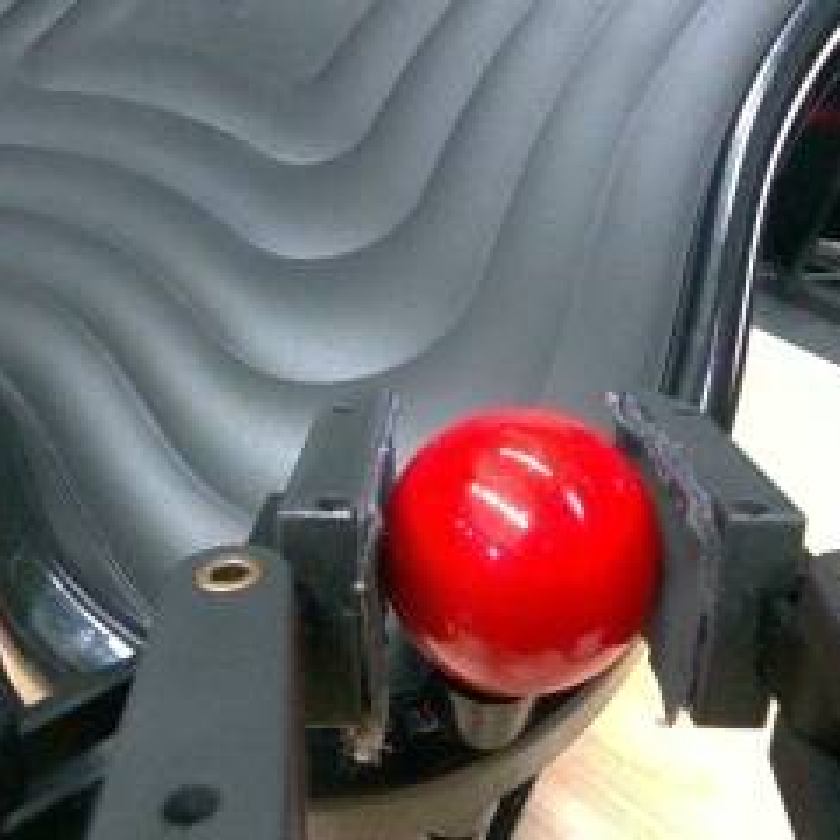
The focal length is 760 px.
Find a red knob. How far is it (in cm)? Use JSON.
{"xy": [519, 547], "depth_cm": 7.8}
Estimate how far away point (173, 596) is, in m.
0.07
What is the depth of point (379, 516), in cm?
8.4
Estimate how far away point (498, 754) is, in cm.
9.2
